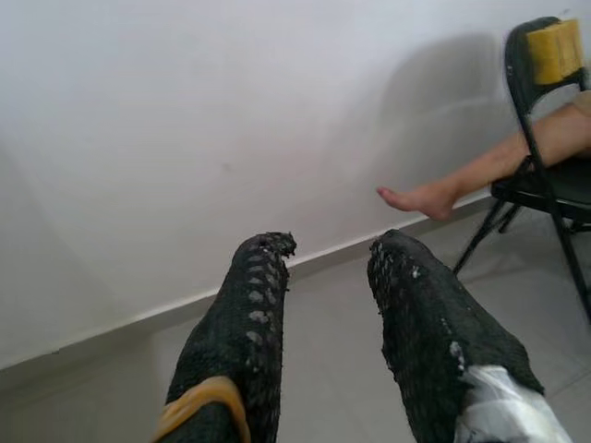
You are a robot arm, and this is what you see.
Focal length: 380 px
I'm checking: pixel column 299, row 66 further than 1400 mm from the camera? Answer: No.
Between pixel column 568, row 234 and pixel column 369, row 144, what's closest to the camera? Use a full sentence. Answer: Between pixel column 568, row 234 and pixel column 369, row 144, the lens is nearest to pixel column 568, row 234.
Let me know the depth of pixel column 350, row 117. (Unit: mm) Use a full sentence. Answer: The camera's distance to pixel column 350, row 117 comes out to 938 mm.
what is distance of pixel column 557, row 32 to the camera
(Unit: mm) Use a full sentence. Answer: Pixel column 557, row 32 is at a depth of 764 mm.
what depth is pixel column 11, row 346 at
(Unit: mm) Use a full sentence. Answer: Seen from the camera, pixel column 11, row 346 lies at a depth of 871 mm.
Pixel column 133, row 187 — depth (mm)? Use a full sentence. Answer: The camera's distance to pixel column 133, row 187 comes out to 822 mm.
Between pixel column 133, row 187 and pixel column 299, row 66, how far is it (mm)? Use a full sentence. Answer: Measured in 3D, the distance from pixel column 299, row 66 to pixel column 133, row 187 is 456 mm.
